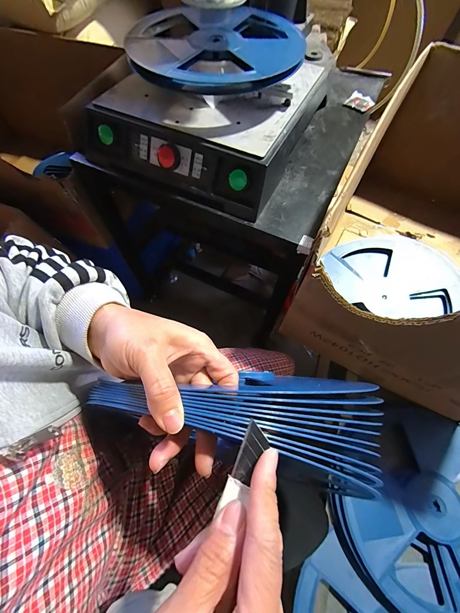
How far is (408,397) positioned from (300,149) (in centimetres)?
58.8

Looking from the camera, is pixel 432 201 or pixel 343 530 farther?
pixel 432 201

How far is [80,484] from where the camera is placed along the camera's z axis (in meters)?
0.214

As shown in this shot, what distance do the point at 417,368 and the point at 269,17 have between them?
74.7 cm

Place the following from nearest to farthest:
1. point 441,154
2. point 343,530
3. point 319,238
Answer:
1. point 319,238
2. point 343,530
3. point 441,154

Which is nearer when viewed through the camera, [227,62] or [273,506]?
[273,506]

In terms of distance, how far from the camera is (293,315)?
0.527 m

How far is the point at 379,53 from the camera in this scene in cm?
90.4

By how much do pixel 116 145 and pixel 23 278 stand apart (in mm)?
400

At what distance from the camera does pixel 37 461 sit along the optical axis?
0.185m

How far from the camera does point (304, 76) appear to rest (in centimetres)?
55.2

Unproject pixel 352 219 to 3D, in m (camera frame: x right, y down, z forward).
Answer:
(0.380, -0.270, 0.791)

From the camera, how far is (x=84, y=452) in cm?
23.3

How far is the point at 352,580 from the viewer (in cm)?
41.2

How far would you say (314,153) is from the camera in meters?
0.578

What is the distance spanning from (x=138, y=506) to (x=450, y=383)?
0.501 meters

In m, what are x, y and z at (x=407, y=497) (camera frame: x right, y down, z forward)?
(0.318, 0.343, 0.459)

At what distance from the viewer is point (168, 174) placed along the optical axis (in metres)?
0.503

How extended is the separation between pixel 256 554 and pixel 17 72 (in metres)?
1.252

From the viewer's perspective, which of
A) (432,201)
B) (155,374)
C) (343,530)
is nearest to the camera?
(155,374)

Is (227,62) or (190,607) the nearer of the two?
(190,607)

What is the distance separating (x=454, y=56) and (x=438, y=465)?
2.926ft

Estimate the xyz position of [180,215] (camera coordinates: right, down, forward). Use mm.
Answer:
(-156, -287, 805)
